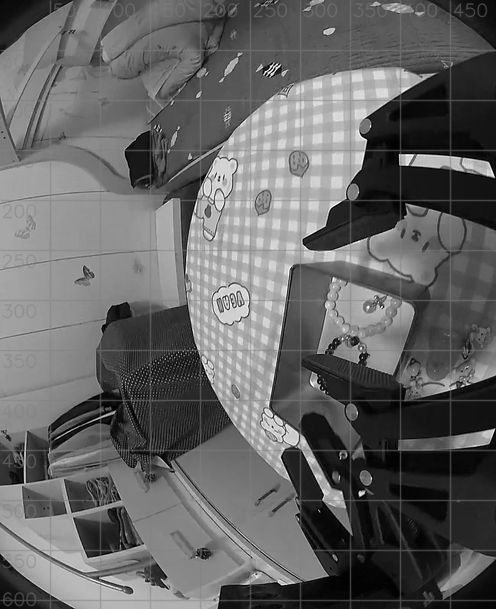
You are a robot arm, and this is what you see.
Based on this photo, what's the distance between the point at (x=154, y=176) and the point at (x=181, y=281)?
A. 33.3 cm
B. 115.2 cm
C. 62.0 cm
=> C. 62.0 cm
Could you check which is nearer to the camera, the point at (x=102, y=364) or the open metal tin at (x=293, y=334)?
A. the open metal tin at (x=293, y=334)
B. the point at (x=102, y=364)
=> A. the open metal tin at (x=293, y=334)
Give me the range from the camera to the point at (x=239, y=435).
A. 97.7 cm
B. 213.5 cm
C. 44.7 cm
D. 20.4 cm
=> A. 97.7 cm
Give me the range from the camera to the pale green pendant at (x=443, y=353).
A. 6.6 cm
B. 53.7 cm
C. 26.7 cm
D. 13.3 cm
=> D. 13.3 cm
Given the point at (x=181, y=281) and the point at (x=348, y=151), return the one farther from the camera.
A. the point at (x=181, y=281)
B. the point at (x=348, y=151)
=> A. the point at (x=181, y=281)
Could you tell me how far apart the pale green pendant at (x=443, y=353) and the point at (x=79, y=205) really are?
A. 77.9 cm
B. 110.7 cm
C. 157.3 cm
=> C. 157.3 cm
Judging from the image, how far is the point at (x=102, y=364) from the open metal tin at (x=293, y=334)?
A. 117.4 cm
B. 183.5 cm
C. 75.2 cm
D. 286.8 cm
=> A. 117.4 cm
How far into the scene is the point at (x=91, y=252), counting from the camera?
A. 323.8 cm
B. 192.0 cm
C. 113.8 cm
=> C. 113.8 cm
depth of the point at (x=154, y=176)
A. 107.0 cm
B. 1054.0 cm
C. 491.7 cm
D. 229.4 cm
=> A. 107.0 cm
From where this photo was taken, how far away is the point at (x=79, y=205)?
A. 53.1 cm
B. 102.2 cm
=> B. 102.2 cm
